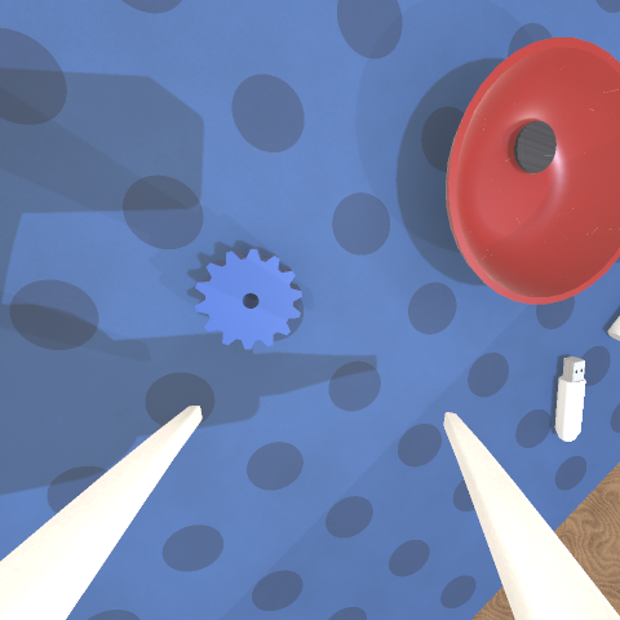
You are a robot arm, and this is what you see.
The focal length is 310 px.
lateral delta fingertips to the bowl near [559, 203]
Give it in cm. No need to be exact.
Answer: right: 11 centimetres
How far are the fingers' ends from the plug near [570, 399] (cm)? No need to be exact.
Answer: approximately 15 centimetres
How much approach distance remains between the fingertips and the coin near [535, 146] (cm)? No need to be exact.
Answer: approximately 6 centimetres
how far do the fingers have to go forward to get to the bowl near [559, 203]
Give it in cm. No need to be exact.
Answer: approximately 7 centimetres
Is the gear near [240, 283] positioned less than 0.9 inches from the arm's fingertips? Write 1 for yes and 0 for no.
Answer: 0
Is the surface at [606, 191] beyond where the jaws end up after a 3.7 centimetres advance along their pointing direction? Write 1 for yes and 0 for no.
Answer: 1
